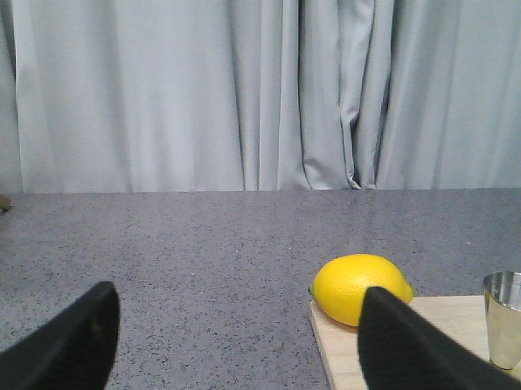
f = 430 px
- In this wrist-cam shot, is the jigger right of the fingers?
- yes
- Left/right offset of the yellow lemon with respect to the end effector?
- right: 3.6 inches
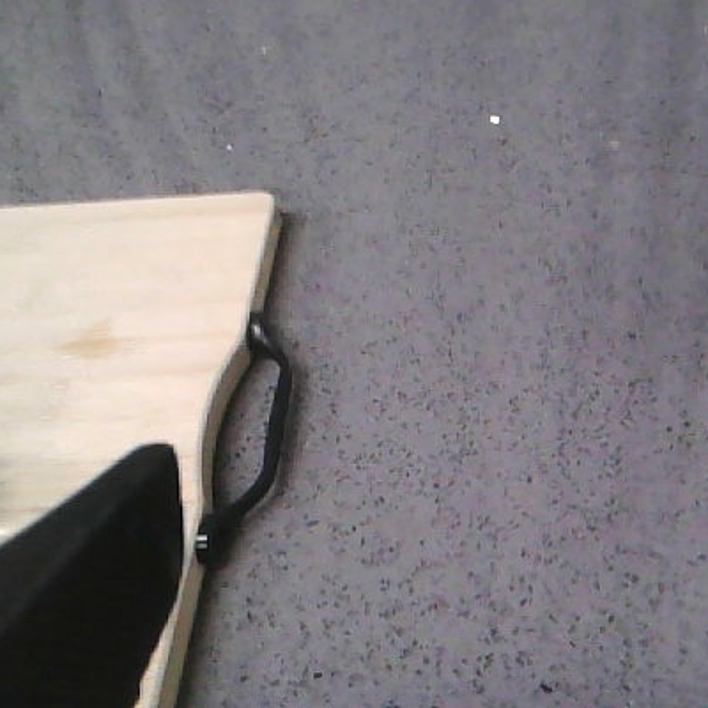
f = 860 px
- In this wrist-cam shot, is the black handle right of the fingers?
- no
